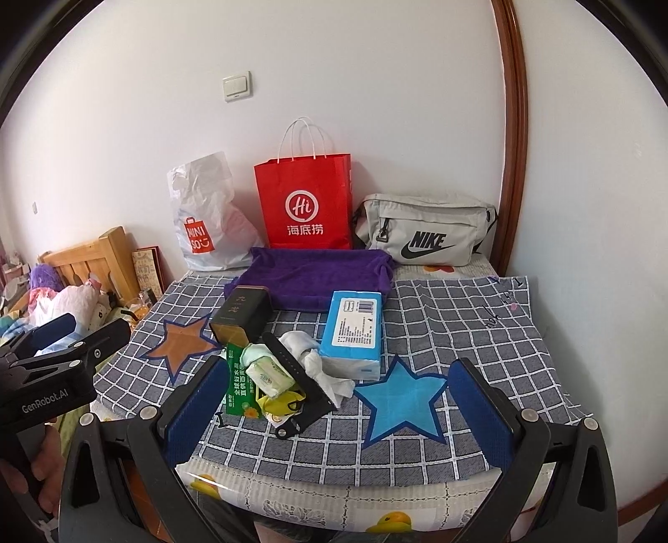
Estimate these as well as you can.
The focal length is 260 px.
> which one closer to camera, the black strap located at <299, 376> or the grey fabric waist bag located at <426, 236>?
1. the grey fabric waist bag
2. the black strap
2.
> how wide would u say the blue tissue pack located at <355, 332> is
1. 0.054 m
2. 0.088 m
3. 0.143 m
2.
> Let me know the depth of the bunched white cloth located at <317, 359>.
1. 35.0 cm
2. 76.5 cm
1.
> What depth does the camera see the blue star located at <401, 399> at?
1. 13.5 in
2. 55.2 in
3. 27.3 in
1.
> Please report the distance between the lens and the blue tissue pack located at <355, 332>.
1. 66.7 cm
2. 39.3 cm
2.
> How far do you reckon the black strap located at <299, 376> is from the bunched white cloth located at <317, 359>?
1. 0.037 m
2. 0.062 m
1.
